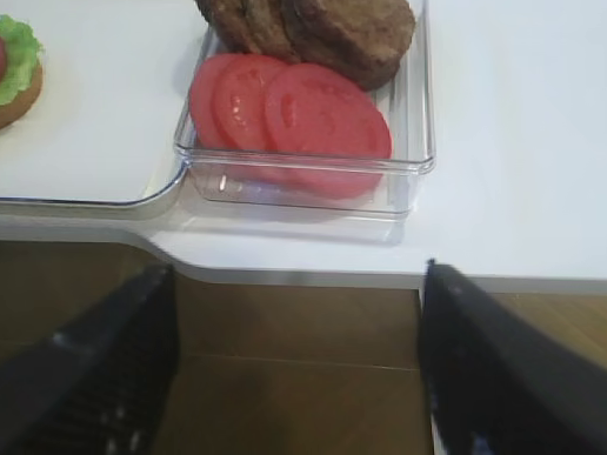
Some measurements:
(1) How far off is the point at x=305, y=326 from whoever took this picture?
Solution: 118.6 centimeters
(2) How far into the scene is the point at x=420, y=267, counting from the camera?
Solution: 30.4 centimeters
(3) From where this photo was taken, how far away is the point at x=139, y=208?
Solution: 30.0 centimeters
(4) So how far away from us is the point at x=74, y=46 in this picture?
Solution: 40.1 centimeters
